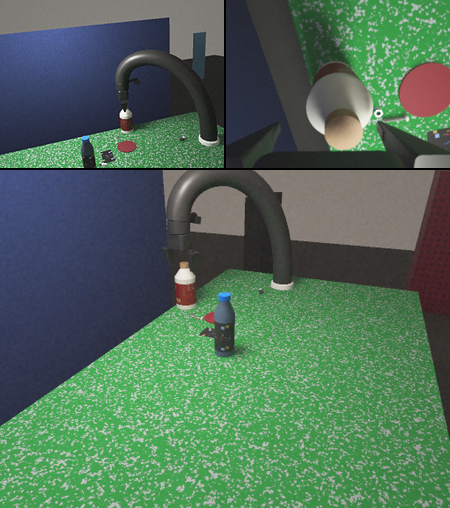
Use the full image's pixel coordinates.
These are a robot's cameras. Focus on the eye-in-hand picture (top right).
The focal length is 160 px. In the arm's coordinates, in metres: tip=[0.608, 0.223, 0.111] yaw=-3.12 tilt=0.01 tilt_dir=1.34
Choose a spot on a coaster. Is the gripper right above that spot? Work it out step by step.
Coaster: at (427, 89)
Where the gripper would land: (328, 107)
Gap right in the picture ≈ 0.165 m
Gap up in the picture ≈ -0.008 m (measured in the arm's xy plane; from this camera angle, the point appears above the landing spot)
Picture right, in the arm's axes = (cos(yaw), sin(yaw)) = (cos(-3.12), sin(-3.12)) = (-1.000, -0.022)
Picture up, in the arm's axes = (-sin(yaw), cos(yaw)) = (0.022, -1.000)
Move = gap right × picture right + gap up × picture up = 0.165 × (-1.000, -0.022) + (-0.008) × (0.022, -1.000) = (-0.165, 0.004) m
Goal = tip + move = (0.608, 0.223) + (-0.165, 0.004) = (0.443, 0.227) m
Distance to move = √((-0.165)² + 0.004²) = 0.165 m
Lined up (within 0.02 m)? 0.165 ≥ 0.02, so no
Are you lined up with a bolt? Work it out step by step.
Bolt: at (397, 118)
Where the gripper would land: (328, 107)
Gap right in the picture ≈ 0.119 m
Gap up in the picture ≈ -0.059 m
Picture right, in the arm's axes = (cos(yaw), sin(yaw)) = (cos(-3.12), sin(-3.12)) = (-1.000, -0.022)
Picture up, in the arm's axes = (-sin(yaw), cos(yaw)) = (0.022, -1.000)
Move = gap right × picture right + gap up × picture up = 0.119 × (-1.000, -0.022) + (-0.059) × (0.022, -1.000) = (-0.120, 0.056) m
Goal = tip + move = (0.608, 0.223) + (-0.120, 0.056) = (0.488, 0.279) m
Distance to move = √((-0.120)² + 0.056²) = 0.132 m
Lined up (within 0.02 m)? 0.132 ≥ 0.02, so no
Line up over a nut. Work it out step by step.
Nut: at (379, 114)
Where the gripper would land: (328, 107)
Gap right in the picture ≈ 0.088 m
Gap up in the picture ≈ -0.052 m
Picture right, in the arm's axes = (cos(yaw), sin(yaw)) = (cos(-3.12), sin(-3.12)) = (-1.000, -0.022)
Picture up, in the arm's axes = (-sin(yaw), cos(yaw)) = (0.022, -1.000)
Move = gap right × picture right + gap up × picture up = 0.088 × (-1.000, -0.022) + (-0.052) × (0.022, -1.000) = (-0.089, 0.050) m
Goal = tip + move = (0.608, 0.223) + (-0.089, 0.050) = (0.519, 0.273) m
Distance to move = √((-0.089)² + 0.050²) = 0.102 m
Already lined up (within 0.02 m)? 0.102 ≥ 0.02, so no
